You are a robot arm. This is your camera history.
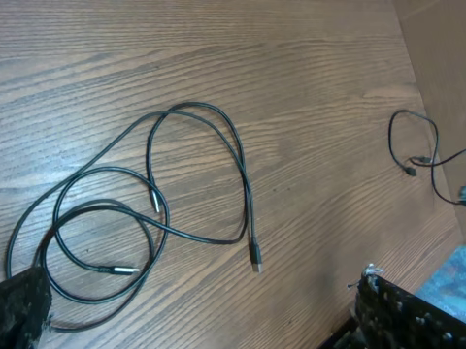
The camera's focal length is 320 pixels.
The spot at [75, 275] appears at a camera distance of 31.2 cm.
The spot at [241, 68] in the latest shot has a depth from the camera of 48.7 cm.
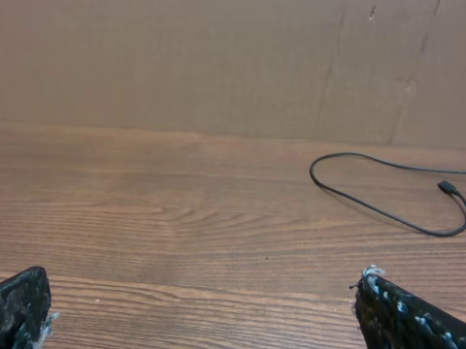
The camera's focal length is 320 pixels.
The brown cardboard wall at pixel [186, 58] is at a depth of 55.8 cm.
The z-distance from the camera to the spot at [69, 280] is 29.0 cm.
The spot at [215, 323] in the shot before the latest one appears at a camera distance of 40.0 cm.
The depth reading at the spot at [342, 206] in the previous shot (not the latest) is 58.3 cm.
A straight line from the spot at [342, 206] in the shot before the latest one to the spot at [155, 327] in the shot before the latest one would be 38.3 cm long.
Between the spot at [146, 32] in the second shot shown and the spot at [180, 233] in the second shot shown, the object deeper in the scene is the spot at [146, 32] in the second shot shown.
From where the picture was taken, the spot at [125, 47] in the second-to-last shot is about 38.0 cm away.
